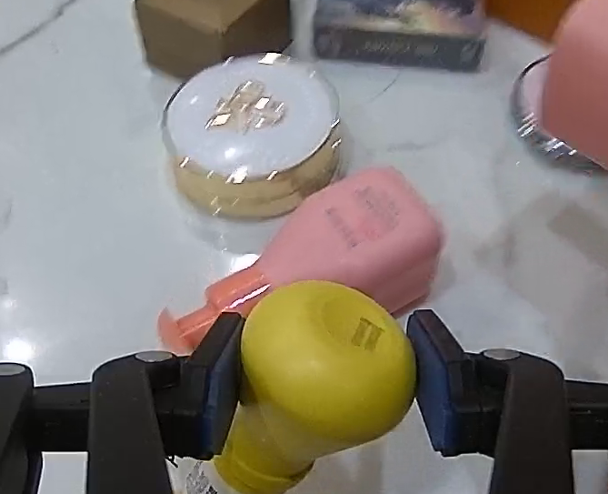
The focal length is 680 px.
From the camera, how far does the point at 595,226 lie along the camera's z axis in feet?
0.891

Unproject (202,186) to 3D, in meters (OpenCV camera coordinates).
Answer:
(-0.041, -0.024, 0.272)

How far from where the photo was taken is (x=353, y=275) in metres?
0.222

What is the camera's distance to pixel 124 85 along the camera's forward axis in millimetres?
335

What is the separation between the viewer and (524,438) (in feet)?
0.262

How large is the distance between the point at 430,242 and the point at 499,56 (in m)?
0.156

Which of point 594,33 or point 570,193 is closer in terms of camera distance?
point 594,33

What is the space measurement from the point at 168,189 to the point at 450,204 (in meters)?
0.122

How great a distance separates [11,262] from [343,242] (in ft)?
0.484

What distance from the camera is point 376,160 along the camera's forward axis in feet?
0.979

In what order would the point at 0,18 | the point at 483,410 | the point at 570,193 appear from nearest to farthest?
1. the point at 483,410
2. the point at 570,193
3. the point at 0,18

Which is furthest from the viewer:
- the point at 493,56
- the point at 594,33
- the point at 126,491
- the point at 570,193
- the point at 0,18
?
the point at 0,18

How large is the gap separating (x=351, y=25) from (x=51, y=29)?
181 mm

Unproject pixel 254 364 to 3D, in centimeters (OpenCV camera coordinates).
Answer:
(-0.9, 2.2, 12.7)

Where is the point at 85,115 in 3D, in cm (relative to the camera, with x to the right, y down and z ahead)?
(-10.9, -6.3, 32.3)

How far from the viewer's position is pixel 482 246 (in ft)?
0.885

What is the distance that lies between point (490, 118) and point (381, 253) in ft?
0.409

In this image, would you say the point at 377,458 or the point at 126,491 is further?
the point at 377,458

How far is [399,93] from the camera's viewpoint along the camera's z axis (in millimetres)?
322

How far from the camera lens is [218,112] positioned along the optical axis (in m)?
0.280

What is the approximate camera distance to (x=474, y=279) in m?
0.261

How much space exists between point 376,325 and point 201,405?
4.0cm
